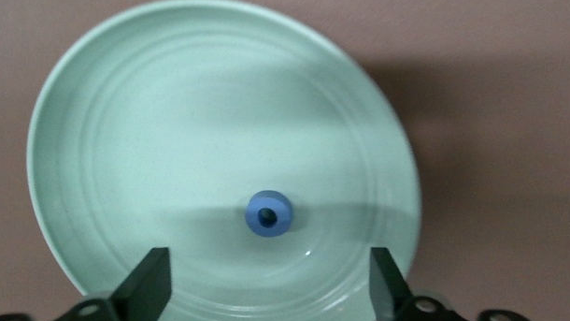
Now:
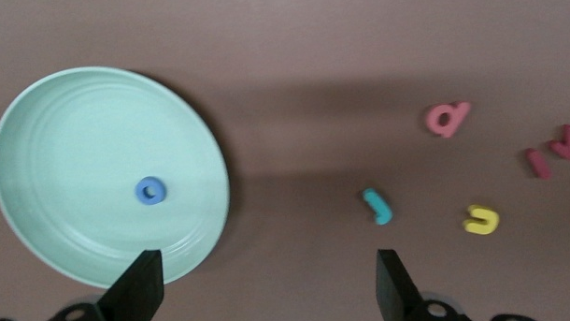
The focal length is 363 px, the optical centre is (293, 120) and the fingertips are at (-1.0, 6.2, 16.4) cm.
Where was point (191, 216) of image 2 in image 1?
[340, 255]
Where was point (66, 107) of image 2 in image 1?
[137, 78]
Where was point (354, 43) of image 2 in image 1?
out of view
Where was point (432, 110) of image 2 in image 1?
out of view
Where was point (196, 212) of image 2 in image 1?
[350, 250]
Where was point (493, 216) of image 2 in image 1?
out of view
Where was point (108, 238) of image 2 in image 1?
[200, 283]
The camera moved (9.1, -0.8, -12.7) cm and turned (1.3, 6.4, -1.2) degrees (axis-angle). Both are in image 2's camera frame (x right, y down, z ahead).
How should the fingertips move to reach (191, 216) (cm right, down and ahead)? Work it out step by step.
In image 1: (340, 255)
Lens distortion: small
Without the rotation = (340, 255) rotated by (-1.3, -6.4, 1.2) degrees = (297, 264)
Shift in x = 297 − 191 = 106 px
Pixels from centre = 297 − 293 = 4 px
Depth = (focal length × move right − pixels from centre × move ahead) ÷ shift = (363 × 9.1 − 4 × (-12.7)) ÷ 106 = (3303.3 − (-50.8)) ÷ 106 = 3354.1 ÷ 106 = 31.6 cm
Right of the camera = (x − centre x) × depth ÷ focal length = (191 − 293) × 31.6 ÷ 363 = -8.9 cm
Down from the camera = (y − centre y) × depth ÷ focal length = (216 − 120) × 31.6 ÷ 363 = 8.4 cm
Offset = (right, down, depth) − fingertips = (-8.9, 8.4, 31.6) − (-1.0, 6.2, 16.4) = (-7.9, 2.2, 15.2) cm
Would closing now pinch that exact spot? no
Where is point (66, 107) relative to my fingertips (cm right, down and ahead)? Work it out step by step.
In image 1: (137, 78)
Lens distortion: small
Without the rotation = (137, 78) rotated by (-1.3, -6.4, 1.2) degrees = (88, 80)
Shift in y = 80 − 107 = -27 px
Pixels from centre = 80 − 120 = -40 px
Depth = (focal length × move down − pixels from centre × move ahead) ÷ shift = (363 × (-0.8) − (-40) × (-12.7)) ÷ (-27) = (-290.4 − 508) ÷ (-27) = -798.4 ÷ (-27) = 29.6 cm
Right of the camera ≈ -18.7 cm
Down from the camera ≈ -1.1 cm
Offset = (right, down, depth) − fingertips = (-18.7, -1.1, 29.6) − (-1.0, 6.2, 16.4) = (-17.7, -7.3, 13.2) cm
Would closing now pinch that exact spot? no
